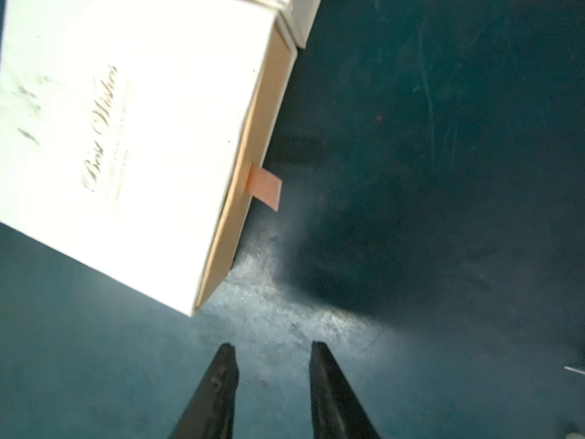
Compute the left/right, up/down and forward/back components of the move to the box near (145, 65), in the hand frame. In centimeters, please. Roughly is fine. Digits only. Use signs: + is left and down and forward. Answer: 4, -8, 3
